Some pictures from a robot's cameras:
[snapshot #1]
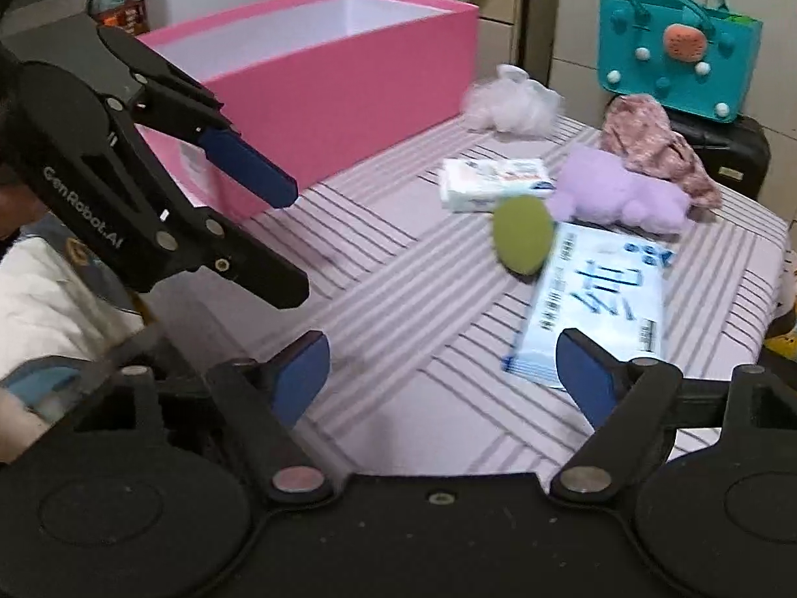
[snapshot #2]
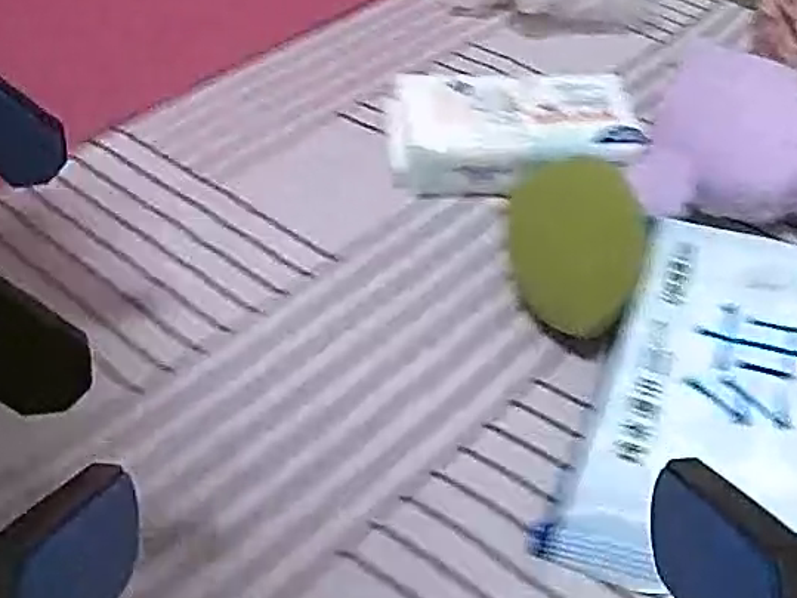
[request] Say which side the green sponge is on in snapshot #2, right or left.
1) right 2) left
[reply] 1
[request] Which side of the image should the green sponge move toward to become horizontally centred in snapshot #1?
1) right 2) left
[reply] 2
